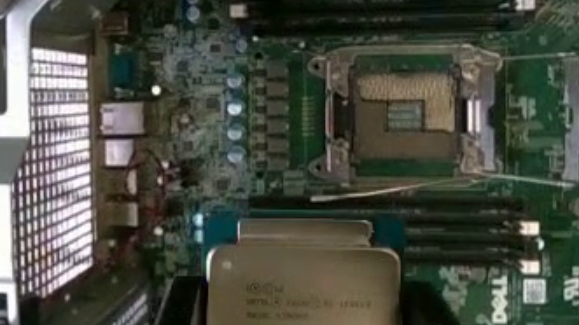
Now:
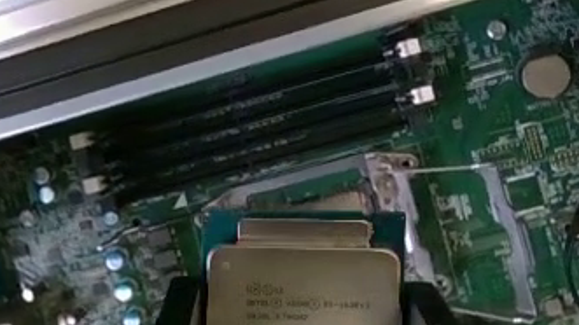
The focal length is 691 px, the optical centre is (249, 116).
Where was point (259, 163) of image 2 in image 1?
[373, 30]
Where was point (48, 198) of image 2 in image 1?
[193, 16]
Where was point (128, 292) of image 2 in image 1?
[238, 109]
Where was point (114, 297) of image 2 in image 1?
[224, 111]
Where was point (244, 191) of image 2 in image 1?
[354, 51]
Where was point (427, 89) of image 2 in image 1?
[530, 0]
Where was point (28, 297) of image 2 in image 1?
[155, 93]
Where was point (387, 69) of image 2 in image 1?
out of view
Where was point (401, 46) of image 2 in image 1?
out of view
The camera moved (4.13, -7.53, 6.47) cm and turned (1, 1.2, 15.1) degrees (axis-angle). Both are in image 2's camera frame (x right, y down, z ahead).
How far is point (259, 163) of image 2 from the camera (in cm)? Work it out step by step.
Match in image 1: (373, 30)
Lens distortion: small
With the camera's turn undone = (373, 30) rotated by (-1, -1.2, -15.1) degrees = (333, 15)
Shift in y = 15 - 163 = -148 px
Pixels from centre = 15 - 116 = -101 px
Depth = (focal length · move down - pixels from centre · move ahead) / shift = (691 · (-7.53) - (-101) · 6.47) / (-148) = (-5203.23 - (-653.47)) / (-148) = -4549.76 / (-148) = 30.7 cm
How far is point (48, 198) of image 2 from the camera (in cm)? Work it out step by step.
Match in image 1: (193, 16)
Lens distortion: small
With the camera's turn undone = (193, 16) rotated by (-1, -1.2, -15.1) degrees = (156, 48)
Shift in y = 48 - 198 = -150 px
Pixels from centre = 48 - 116 = -68 px
Depth = (focal length · move down - pixels from centre · move ahead) / shift = (691 · (-7.53) - (-68) · 6.47) / (-150) = (-5203.23 - (-439.96)) / (-150) = -4763.27 / (-150) = 31.8 cm
